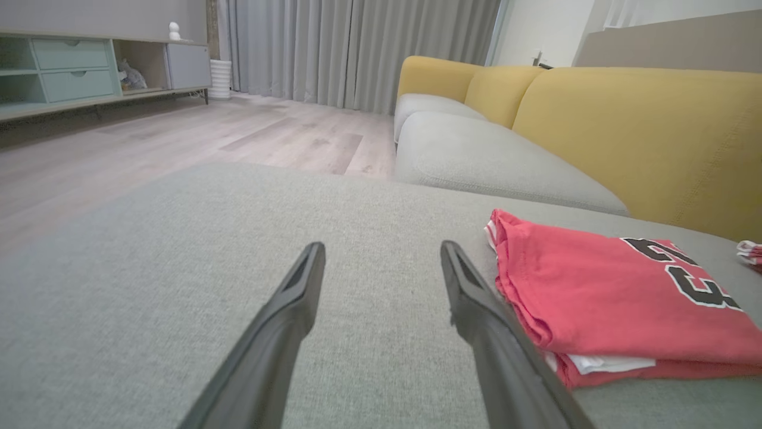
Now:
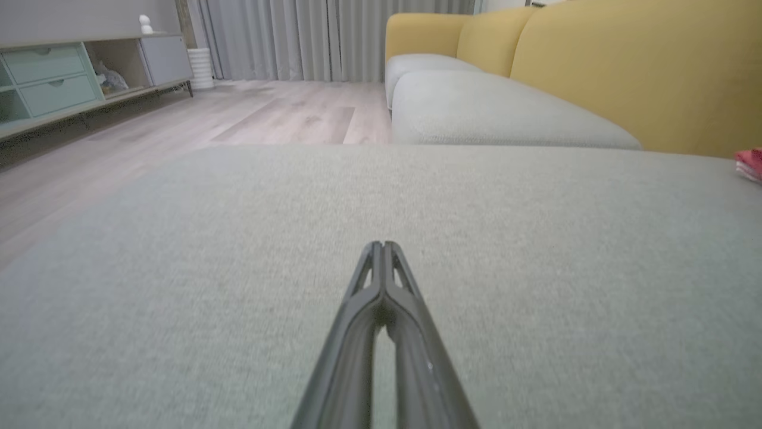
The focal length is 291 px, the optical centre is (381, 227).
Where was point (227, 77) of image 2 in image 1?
[244, 90]
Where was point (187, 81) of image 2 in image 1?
[204, 89]
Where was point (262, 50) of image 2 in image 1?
[281, 70]
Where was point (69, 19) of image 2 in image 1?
[101, 15]
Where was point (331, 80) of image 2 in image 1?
[343, 107]
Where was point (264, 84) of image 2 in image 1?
[279, 102]
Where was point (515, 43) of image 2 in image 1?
[520, 98]
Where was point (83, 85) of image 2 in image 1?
[104, 79]
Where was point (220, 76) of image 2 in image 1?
[237, 88]
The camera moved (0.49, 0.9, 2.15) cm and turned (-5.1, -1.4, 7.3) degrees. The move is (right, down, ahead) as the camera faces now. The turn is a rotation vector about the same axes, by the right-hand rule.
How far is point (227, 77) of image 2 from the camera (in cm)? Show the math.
Match in image 1: (244, 90)
Lens distortion: small
Corrected for the turn = (244, 90) rotated by (5.1, 1.4, -7.3) degrees = (228, 78)
Disparity in x = 228 − 227 = 1 px, too small to triangulate
Depth ≈ 334.7 cm
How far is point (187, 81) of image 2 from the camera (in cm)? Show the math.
Match in image 1: (204, 89)
Lens distortion: small
Corrected for the turn = (204, 89) rotated by (5.1, 1.4, -7.3) degrees = (188, 83)
Disparity in y = 83 − 81 = 2 px, too small to triangulate
Depth ≈ 245.9 cm
